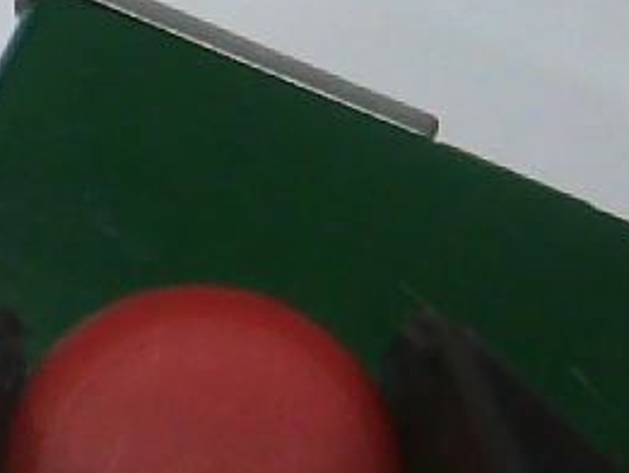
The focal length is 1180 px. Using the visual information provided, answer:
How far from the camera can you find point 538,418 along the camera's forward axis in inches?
4.00

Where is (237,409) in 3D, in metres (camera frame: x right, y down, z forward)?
(-0.007, 0.015, 0.106)

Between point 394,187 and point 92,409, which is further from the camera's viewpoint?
point 394,187

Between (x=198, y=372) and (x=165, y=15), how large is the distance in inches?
4.64

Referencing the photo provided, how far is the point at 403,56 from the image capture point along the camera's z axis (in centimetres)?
30.7

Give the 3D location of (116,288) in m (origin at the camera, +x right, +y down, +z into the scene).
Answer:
(-0.032, 0.009, 0.192)

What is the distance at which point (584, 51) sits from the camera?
32.4 centimetres

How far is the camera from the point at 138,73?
205 millimetres

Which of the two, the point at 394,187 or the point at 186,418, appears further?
the point at 394,187

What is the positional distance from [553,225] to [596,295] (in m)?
0.014

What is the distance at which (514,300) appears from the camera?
212mm

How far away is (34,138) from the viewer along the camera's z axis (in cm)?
19.6

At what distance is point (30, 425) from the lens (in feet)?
0.345

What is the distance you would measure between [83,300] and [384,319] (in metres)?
0.051

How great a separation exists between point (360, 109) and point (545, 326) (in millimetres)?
50

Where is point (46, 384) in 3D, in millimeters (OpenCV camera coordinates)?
(-24, 14, 107)

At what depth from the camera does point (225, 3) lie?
298 millimetres

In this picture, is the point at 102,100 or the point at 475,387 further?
the point at 102,100

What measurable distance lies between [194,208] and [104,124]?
2.1cm

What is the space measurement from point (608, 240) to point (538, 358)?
2.8 centimetres

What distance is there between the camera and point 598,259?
0.719 feet
